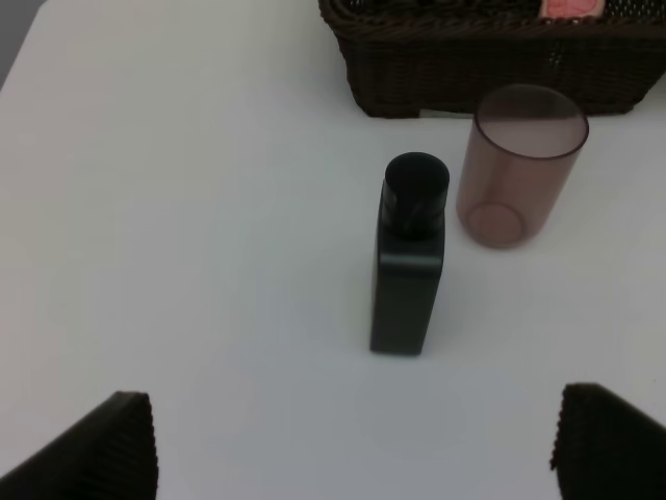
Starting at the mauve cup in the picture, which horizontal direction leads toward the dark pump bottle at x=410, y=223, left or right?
left
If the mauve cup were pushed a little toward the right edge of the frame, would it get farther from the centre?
yes
